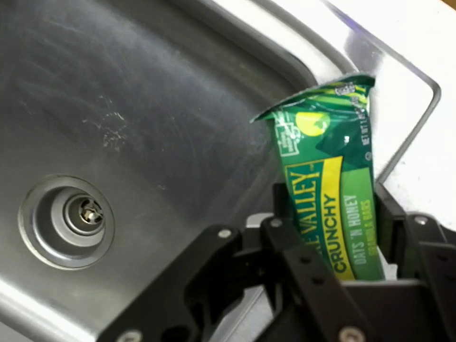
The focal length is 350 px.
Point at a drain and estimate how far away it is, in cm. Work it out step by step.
Position in the image: (64, 217)
Edge pixels: (32, 188), (100, 256)
Size in the image = √((100 - 32)² + (256 - 188)²) = 96 px
Real size ≈ 11.3 cm
Distance from the camera = focal length · real size / size in the image = 350 · 11.3 / 96 = 41.2 cm
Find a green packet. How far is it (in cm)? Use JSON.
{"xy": [322, 129], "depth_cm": 14.5}
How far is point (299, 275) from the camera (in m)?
0.09
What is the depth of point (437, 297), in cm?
8.0
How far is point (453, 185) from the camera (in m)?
0.24
